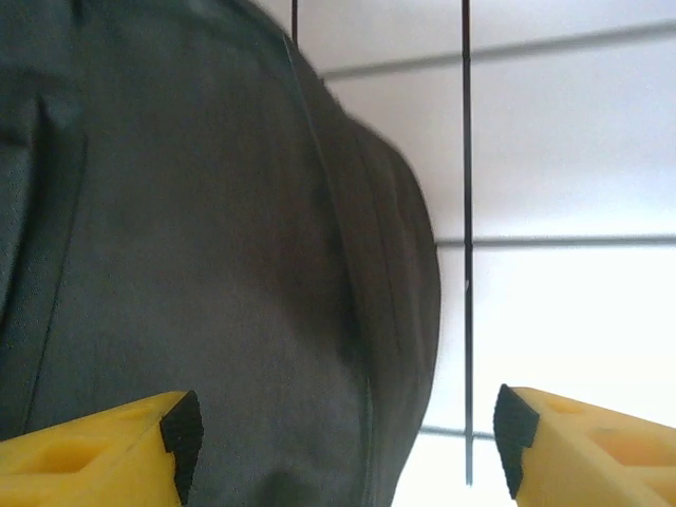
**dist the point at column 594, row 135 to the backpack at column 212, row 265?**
193 mm

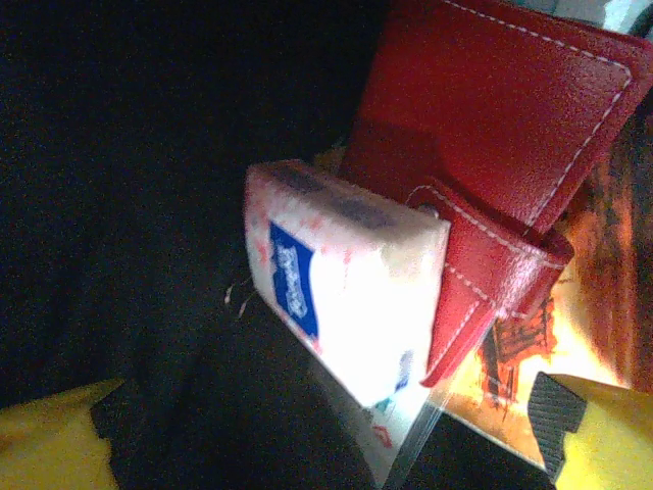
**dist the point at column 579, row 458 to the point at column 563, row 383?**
14 mm

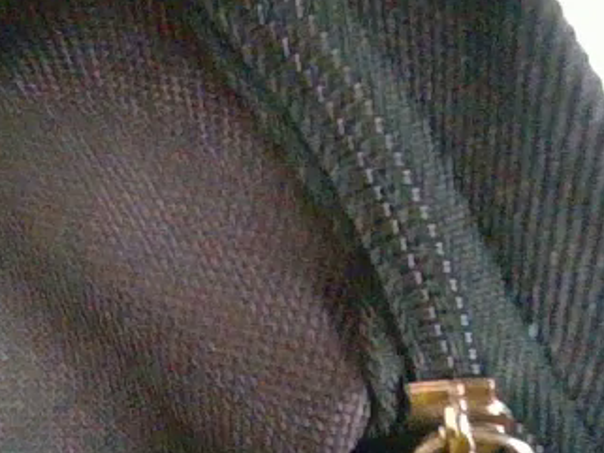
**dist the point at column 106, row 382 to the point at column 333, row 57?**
48 mm

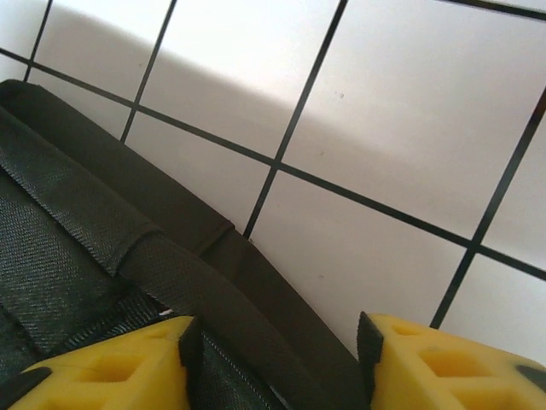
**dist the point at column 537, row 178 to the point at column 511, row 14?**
72 mm

